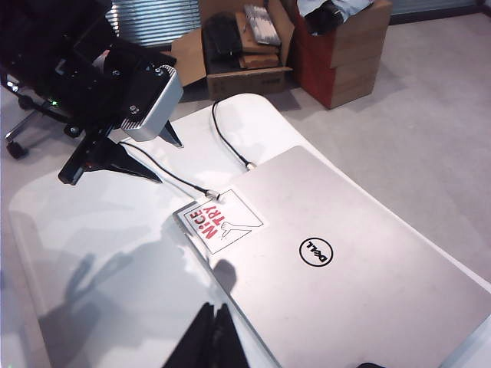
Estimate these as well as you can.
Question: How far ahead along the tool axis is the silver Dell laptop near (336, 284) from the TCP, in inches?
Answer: Looks like 8.5 in.

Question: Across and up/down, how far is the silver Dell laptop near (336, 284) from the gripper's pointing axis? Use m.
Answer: You'd move 0.101 m to the right and 0.220 m down.

